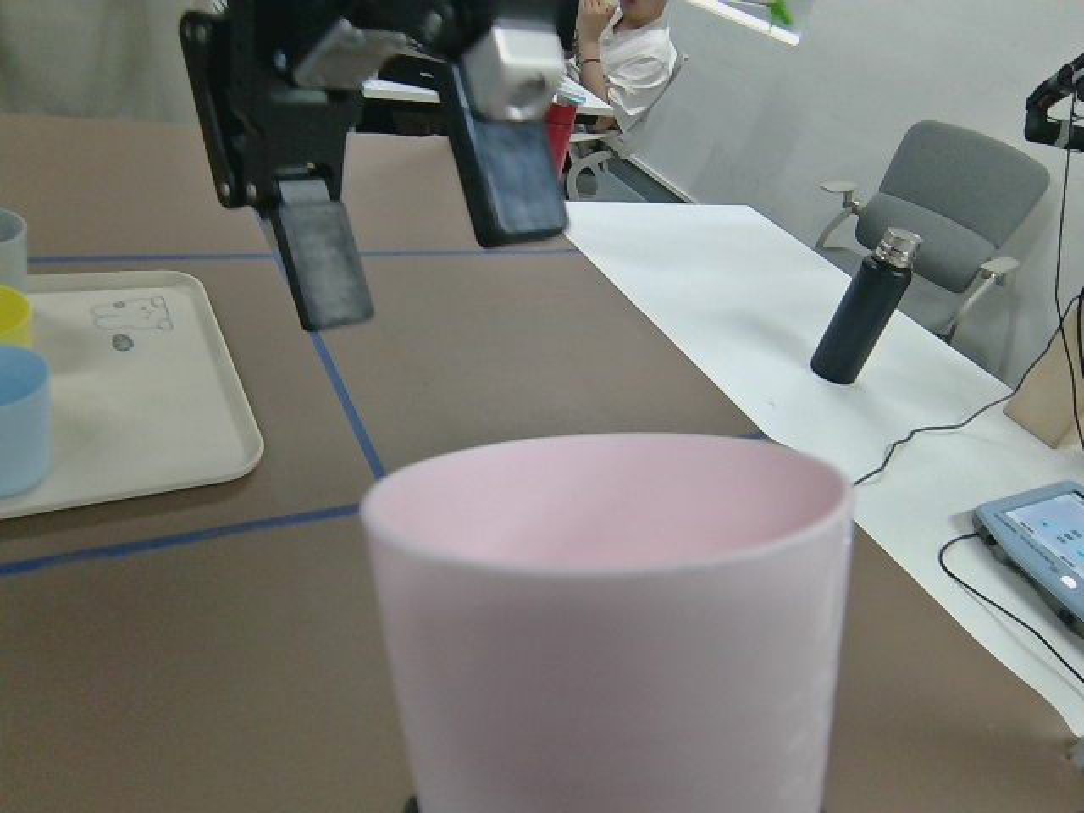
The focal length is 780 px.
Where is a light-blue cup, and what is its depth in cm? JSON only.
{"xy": [24, 371], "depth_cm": 52.4}
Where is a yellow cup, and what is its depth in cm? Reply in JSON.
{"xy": [17, 312], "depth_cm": 57.5}
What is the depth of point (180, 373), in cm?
67.3
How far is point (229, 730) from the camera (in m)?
0.437
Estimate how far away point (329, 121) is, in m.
0.312
